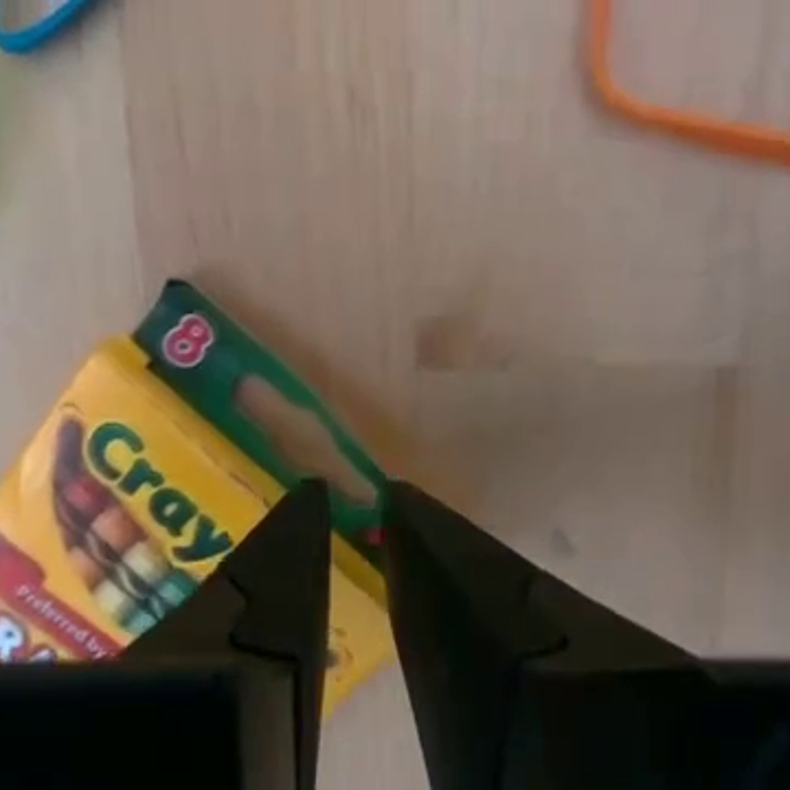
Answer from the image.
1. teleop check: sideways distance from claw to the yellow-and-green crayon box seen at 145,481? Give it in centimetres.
Approximately 3.5 centimetres left.
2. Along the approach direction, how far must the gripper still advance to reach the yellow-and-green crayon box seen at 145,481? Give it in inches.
Approximately 0.4 inches.
